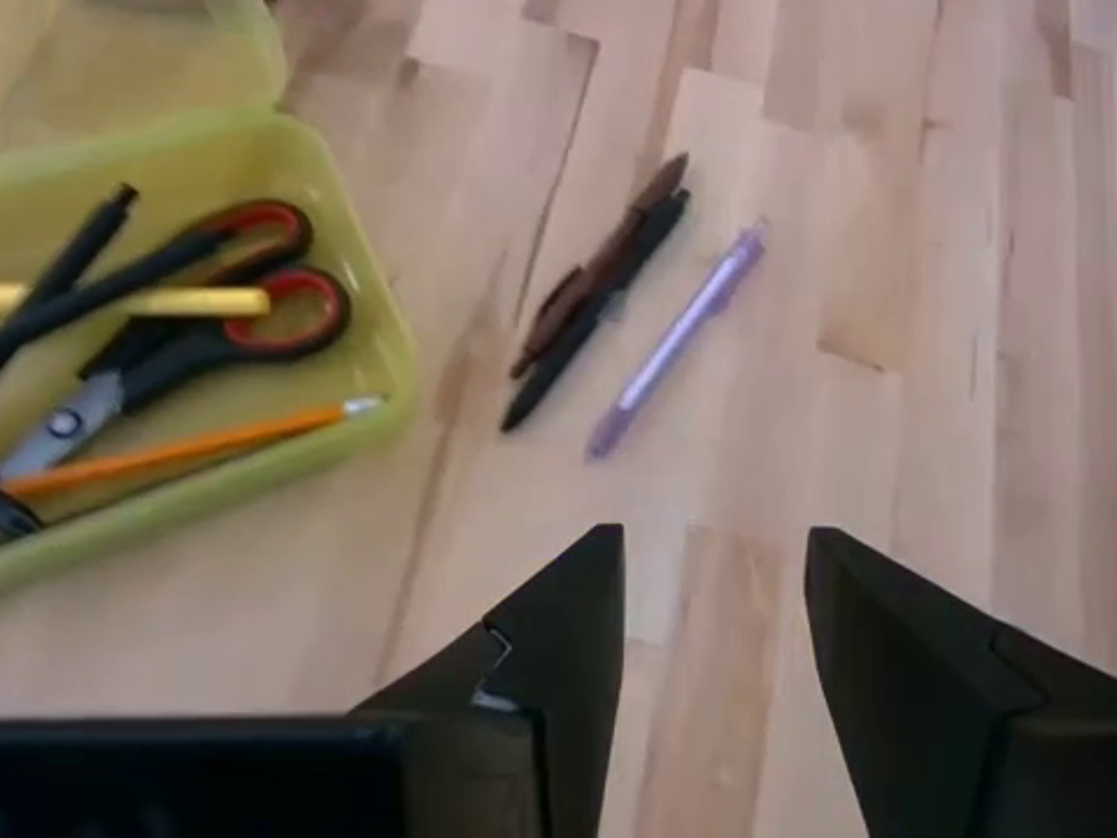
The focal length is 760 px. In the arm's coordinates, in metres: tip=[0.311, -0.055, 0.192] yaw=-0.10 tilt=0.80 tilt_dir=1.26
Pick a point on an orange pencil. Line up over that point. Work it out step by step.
Orange pencil: pixel (154, 455)
Where the gripper would land: (572, 685)
Error right in the picture ~ -0.157 m
Error up in the picture ~ 0.076 m
Picture right, in the arm's axes = (cos(yaw), sin(yaw)) = (cos(-0.10), sin(-0.10)) = (0.995, -0.100)
Picture up, in the arm's axes = (-sin(yaw), cos(yaw)) = (0.100, 0.995)
Move = error right * picture right + error up * picture up = -0.157 * (0.995, -0.100) + 0.076 * (0.100, 0.995) = (-0.149, 0.091) m
New position = tip + move = (0.311, -0.055) + (-0.149, 0.091) = (0.162, 0.036) m
Distance to move = sqrt((-0.149)**2 + 0.091**2) = 0.175 m
Lined up to begin with (within 0.02 m)? 0.175 >= 0.02, so no
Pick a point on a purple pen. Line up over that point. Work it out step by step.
Purple pen: pixel (678, 338)
Where the gripper would land: (572, 685)
Error right in the picture ~ 0.040 m
Error up in the picture ~ 0.146 m
Picture right, in the arm's axes = (cos(yaw), sin(yaw)) = (cos(-0.10), sin(-0.10)) = (0.995, -0.100)
Picture up, in the arm's axes = (-sin(yaw), cos(yaw)) = (0.100, 0.995)
Move = error right * picture right + error up * picture up = 0.040 * (0.995, -0.100) + 0.146 * (0.100, 0.995) = (0.054, 0.141) m
New position = tip + move = (0.311, -0.055) + (0.054, 0.141) = (0.365, 0.086) m
Distance to move = sqrt(0.054**2 + 0.141**2) = 0.151 m
Lined up to begin with (within 0.02 m)? 0.151 >= 0.02, so no
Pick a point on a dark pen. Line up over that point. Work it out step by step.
Dark pen: pixel (596, 292)
Where the gripper would land: (572, 685)
Error right in the picture ~ 0.002 m
Error up in the picture ~ 0.164 m
Picture right, in the arm's axes = (cos(yaw), sin(yaw)) = (cos(-0.10), sin(-0.10)) = (0.995, -0.100)
Picture up, in the arm's axes = (-sin(yaw), cos(yaw)) = (0.100, 0.995)
Move = error right * picture right + error up * picture up = 0.002 * (0.995, -0.100) + 0.164 * (0.100, 0.995) = (0.018, 0.163) m
New position = tip + move = (0.311, -0.055) + (0.018, 0.163) = (0.329, 0.108) m
Distance to move = sqrt(0.018**2 + 0.163**2) = 0.164 m
Lined up to begin with (within 0.02 m)? 0.164 >= 0.02, so no
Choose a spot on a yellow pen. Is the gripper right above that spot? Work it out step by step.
Yellow pen: pixel (201, 303)
Where the gripper would land: (572, 685)
Error right in the picture ~ -0.148 m
Error up in the picture ~ 0.129 m
Picture right, in the arm's axes = (cos(yaw), sin(yaw)) = (cos(-0.10), sin(-0.10)) = (0.995, -0.100)
Picture up, in the arm's axes = (-sin(yaw), cos(yaw)) = (0.100, 0.995)
Move = error right * picture right + error up * picture up = -0.148 * (0.995, -0.100) + 0.129 * (0.100, 0.995) = (-0.134, 0.143) m
New position = tip + move = (0.311, -0.055) + (-0.134, 0.143) = (0.177, 0.088) m
Distance to move = sqrt((-0.134)**2 + 0.143**2) = 0.196 m
Lined up (within 0.02 m)? 0.196 >= 0.02, so no
